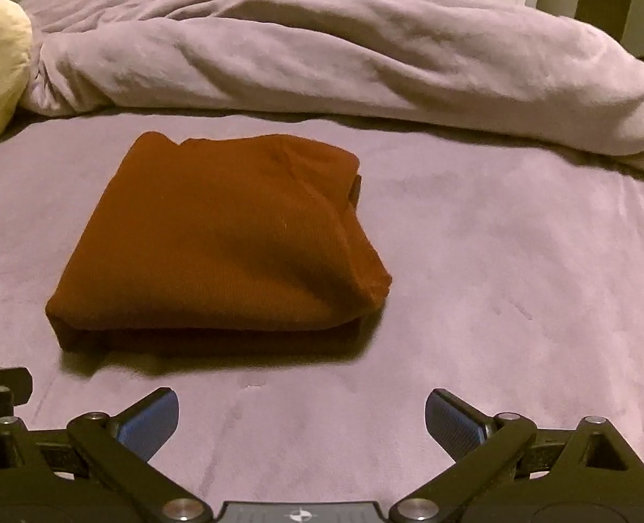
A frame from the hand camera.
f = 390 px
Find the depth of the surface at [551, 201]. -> 39.4 cm
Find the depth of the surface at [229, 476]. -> 19.4 cm
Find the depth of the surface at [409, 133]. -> 47.6 cm
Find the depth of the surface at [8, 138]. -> 51.0 cm
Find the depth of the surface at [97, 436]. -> 7.0 cm
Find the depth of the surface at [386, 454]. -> 20.7 cm
